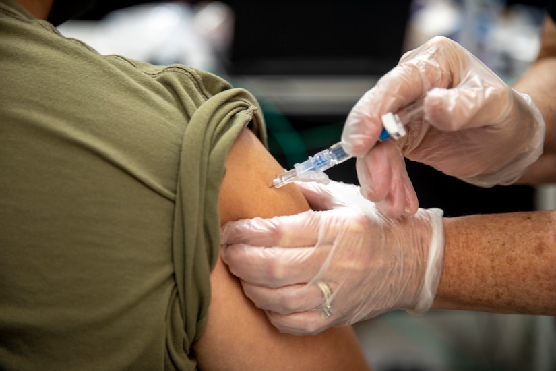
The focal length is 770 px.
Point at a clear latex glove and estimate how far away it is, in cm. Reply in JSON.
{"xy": [336, 260], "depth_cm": 53.7}
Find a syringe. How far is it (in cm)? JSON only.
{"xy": [339, 152], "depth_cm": 53.0}
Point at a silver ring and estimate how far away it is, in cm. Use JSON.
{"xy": [327, 299], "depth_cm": 53.4}
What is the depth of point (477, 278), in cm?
55.9
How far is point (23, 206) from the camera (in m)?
0.455
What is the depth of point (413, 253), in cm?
55.9
